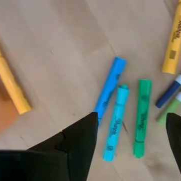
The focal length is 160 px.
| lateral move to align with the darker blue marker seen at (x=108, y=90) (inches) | 0.8 left |
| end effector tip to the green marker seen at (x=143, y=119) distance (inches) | 5.3 |
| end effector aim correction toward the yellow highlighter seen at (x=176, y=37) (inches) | 2.8 right; 2.0 up |
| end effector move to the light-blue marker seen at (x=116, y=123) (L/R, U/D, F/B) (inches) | 0.4 left; 2.8 down; 4.5 forward |
